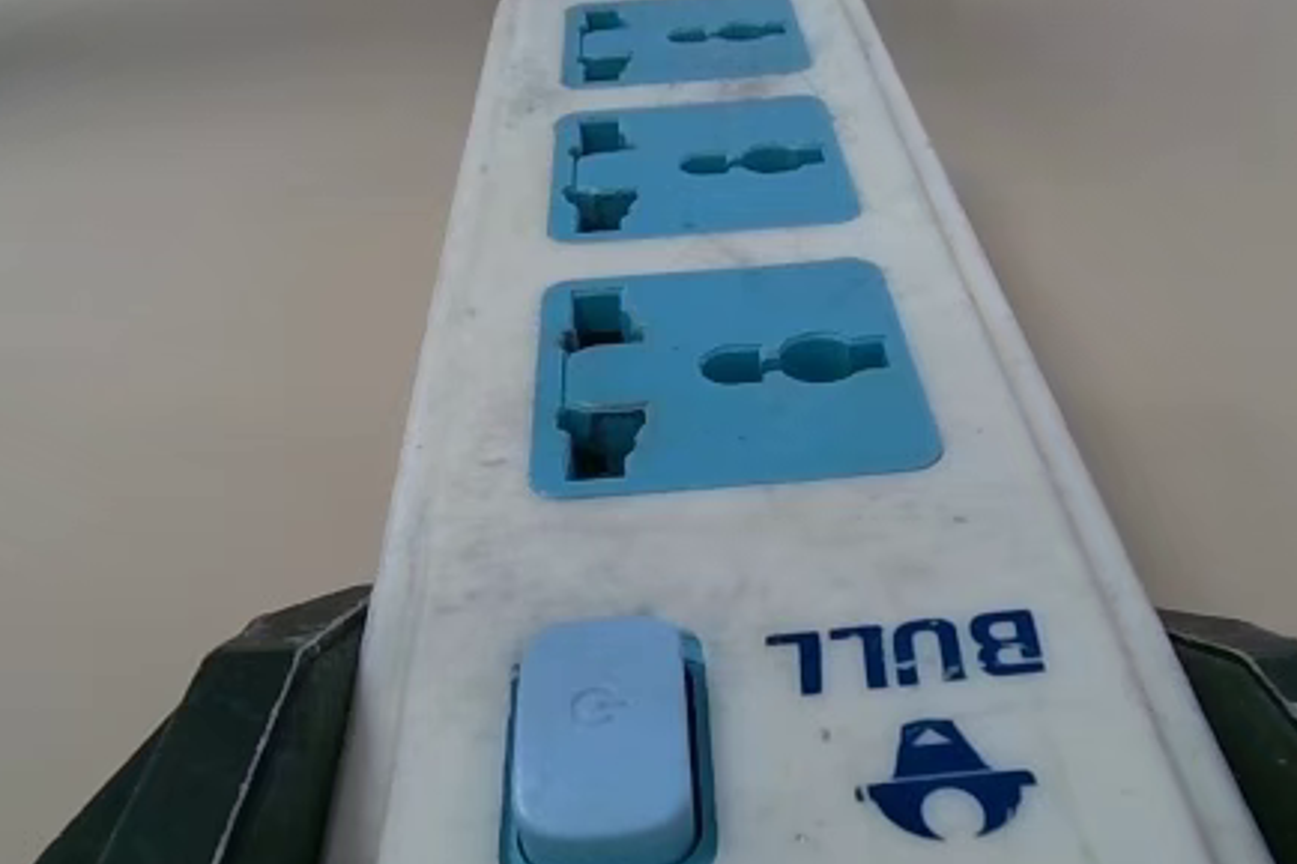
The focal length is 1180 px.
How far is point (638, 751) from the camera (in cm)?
6.9
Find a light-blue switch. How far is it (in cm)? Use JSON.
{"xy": [602, 802], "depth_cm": 6.6}
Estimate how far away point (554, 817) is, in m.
0.07
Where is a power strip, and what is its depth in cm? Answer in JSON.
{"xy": [790, 796], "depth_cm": 6.9}
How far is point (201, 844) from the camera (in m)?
0.06
